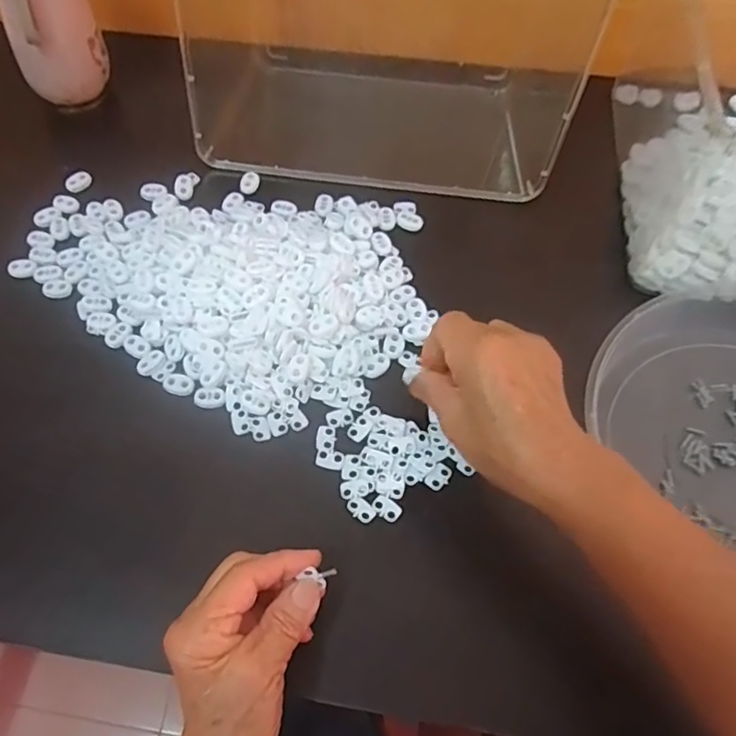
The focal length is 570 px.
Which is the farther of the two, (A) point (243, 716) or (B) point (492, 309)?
(B) point (492, 309)

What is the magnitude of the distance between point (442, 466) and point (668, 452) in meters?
0.155

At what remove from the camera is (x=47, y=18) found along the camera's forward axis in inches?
18.85

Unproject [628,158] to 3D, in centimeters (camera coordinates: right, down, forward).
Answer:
(22.3, -17.8, 55.4)

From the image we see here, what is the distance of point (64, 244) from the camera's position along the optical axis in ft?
1.492

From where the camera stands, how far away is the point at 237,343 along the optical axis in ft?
1.314

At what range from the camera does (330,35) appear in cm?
61.2

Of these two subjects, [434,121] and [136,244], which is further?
[434,121]

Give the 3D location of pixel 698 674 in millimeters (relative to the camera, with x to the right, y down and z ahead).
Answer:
(145, 137, 255)

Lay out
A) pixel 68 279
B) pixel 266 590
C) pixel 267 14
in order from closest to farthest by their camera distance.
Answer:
pixel 266 590
pixel 68 279
pixel 267 14

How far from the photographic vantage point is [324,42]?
2.022 feet

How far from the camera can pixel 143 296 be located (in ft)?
1.374

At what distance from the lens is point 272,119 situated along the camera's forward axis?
0.610m

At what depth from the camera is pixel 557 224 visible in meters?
0.512

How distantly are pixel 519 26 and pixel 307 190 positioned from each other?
0.266m

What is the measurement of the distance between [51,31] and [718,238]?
553mm

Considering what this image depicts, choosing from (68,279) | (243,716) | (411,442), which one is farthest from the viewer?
(68,279)

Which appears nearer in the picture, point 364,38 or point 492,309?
point 492,309

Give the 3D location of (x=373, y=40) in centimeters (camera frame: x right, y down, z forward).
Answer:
(0.0, -32.1, 61.7)

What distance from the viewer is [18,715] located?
87.3 cm

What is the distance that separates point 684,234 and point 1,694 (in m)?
1.178

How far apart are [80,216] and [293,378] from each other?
242 millimetres

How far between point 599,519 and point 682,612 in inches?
2.02
